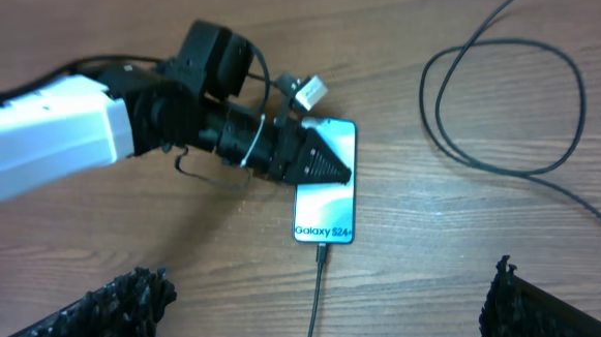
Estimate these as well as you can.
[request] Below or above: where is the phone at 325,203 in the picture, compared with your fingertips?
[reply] In the picture, the phone at 325,203 is above the fingertips.
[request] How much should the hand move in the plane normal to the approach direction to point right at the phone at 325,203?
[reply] Move the gripper 0.005 m to the left and 0.148 m down.
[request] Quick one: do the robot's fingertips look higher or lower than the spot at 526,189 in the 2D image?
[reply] The robot's fingertips are lower in the 2D image.
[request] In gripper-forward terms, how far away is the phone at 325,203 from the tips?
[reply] Roughly 0.293 m ahead of the tips.
